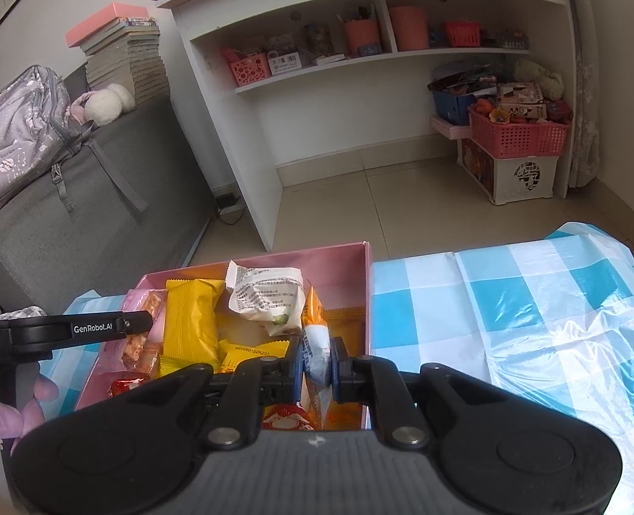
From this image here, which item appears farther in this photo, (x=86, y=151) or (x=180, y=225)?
(x=180, y=225)

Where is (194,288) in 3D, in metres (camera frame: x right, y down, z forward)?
(-0.108, 0.027, 0.262)

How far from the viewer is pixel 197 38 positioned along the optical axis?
54.3 cm

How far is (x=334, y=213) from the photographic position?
3.238 feet

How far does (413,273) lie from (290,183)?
38.66 inches

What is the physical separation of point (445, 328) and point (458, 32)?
3.006 ft

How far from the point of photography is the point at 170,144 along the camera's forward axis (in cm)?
86.8

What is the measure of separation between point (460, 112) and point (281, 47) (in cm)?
57.3

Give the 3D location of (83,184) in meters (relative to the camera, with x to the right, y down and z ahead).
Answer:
(-0.490, -0.161, 0.509)

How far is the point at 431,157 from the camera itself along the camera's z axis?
3.663ft

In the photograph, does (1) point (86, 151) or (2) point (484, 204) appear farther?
(2) point (484, 204)

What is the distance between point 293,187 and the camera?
1186 mm

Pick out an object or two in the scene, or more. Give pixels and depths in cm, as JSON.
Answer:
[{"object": "pink box", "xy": [339, 255], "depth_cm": 26.2}, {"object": "tablecloth", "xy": [528, 314], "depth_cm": 20.9}, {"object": "white crinkled packet", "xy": [267, 297], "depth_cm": 23.6}]

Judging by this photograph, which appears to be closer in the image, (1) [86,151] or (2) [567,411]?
(2) [567,411]

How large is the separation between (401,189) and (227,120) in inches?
23.47

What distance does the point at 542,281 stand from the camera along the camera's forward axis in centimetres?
22.9

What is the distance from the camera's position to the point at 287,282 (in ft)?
0.79

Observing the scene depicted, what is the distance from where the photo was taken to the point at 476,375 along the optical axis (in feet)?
0.61
